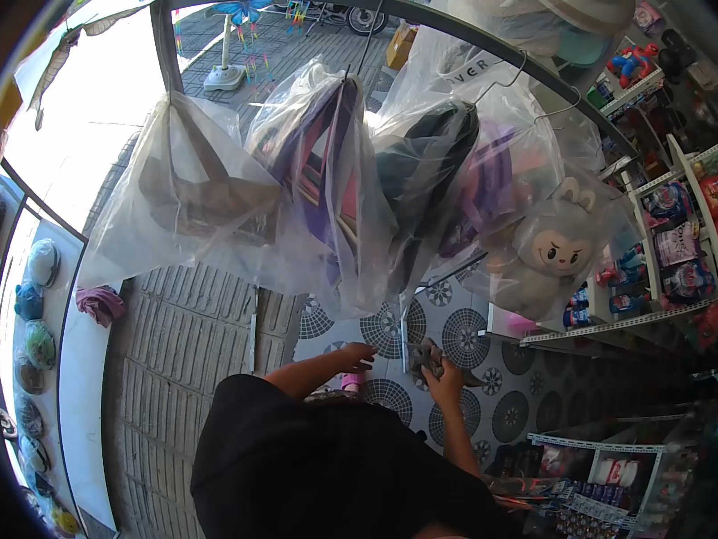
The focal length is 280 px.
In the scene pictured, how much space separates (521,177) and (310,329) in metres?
1.169

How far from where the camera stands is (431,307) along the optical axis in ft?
5.024

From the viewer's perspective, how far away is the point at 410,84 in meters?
0.626

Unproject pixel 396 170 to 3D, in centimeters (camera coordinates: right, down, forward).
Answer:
(6.0, -16.5, 43.6)

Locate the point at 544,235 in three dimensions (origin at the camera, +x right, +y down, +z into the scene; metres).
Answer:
(0.344, -0.067, 0.427)

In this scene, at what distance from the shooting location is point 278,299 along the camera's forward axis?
1.331m

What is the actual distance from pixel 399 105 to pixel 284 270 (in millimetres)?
562

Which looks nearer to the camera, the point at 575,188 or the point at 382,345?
the point at 575,188

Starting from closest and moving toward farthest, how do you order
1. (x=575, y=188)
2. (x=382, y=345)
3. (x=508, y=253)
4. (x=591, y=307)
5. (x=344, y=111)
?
(x=344, y=111)
(x=575, y=188)
(x=508, y=253)
(x=591, y=307)
(x=382, y=345)

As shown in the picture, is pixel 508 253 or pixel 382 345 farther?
pixel 382 345

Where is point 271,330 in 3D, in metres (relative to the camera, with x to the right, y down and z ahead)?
(-0.432, 0.294, 1.285)

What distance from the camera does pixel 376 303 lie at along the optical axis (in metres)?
0.536

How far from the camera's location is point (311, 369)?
462mm

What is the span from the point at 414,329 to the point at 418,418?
1.658 ft

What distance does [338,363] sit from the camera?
53.7 centimetres

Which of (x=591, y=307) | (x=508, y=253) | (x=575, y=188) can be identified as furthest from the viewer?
(x=591, y=307)

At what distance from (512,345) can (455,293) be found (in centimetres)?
57.9

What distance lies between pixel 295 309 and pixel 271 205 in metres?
0.958

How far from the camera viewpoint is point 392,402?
1308 millimetres

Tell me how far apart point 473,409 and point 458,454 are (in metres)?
1.219

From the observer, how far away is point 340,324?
136.7 cm

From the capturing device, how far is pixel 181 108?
0.285m

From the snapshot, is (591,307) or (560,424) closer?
(591,307)
